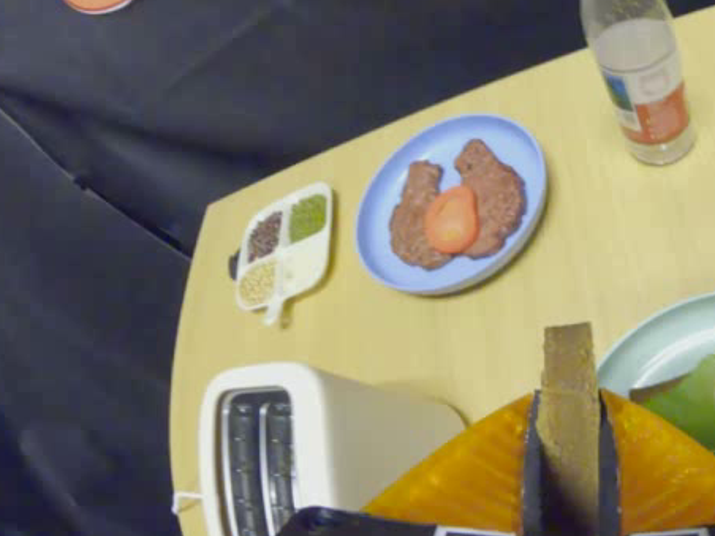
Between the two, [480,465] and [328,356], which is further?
[328,356]

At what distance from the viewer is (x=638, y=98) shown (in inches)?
11.84

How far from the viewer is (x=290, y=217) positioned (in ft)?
2.069

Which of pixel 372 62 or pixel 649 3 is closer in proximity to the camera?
pixel 649 3

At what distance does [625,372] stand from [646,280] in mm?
89

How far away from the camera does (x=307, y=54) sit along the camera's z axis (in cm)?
66.1

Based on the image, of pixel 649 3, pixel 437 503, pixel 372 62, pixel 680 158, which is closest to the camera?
pixel 437 503

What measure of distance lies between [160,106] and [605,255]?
27.93 inches

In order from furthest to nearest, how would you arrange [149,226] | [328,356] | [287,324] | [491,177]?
[149,226]
[287,324]
[328,356]
[491,177]

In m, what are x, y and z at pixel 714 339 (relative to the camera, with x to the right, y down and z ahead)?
(0.226, 0.065, 0.275)

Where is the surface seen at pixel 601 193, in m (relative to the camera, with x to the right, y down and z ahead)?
(0.210, -0.072, 0.398)

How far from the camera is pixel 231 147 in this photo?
2.672 ft

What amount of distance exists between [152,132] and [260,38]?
0.927ft

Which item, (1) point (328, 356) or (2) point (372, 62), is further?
(2) point (372, 62)

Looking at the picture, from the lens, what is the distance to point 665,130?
32.3 centimetres

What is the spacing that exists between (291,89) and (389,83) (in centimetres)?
15.0

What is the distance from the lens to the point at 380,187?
54.2cm

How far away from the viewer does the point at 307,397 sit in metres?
0.271

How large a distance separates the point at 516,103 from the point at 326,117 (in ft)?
1.078

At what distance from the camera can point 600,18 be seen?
25.7 centimetres

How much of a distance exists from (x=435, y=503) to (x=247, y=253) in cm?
59.2

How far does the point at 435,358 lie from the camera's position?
43.4 cm

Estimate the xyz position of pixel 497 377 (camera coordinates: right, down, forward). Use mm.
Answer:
(103, 100, 385)
